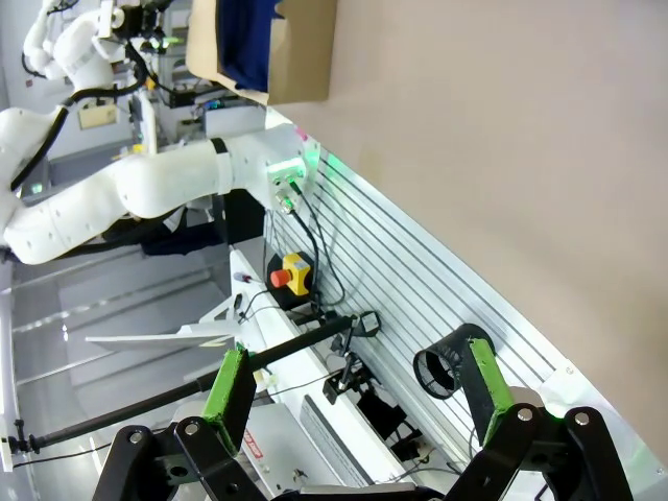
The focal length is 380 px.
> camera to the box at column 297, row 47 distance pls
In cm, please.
I'd estimate 39.1 cm.
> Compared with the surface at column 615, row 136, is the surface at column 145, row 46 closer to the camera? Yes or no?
No.
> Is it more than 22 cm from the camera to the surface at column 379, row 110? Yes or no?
Yes.
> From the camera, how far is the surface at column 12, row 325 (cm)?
The surface at column 12, row 325 sits about 273.7 cm away.
